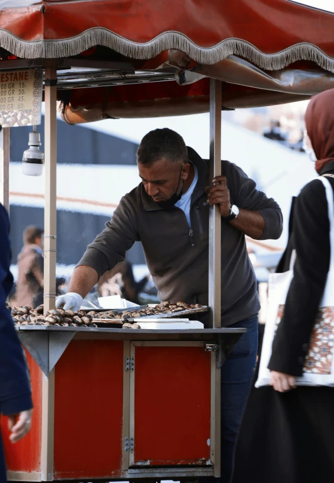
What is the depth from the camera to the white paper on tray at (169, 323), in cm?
903.9
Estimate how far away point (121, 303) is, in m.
11.594
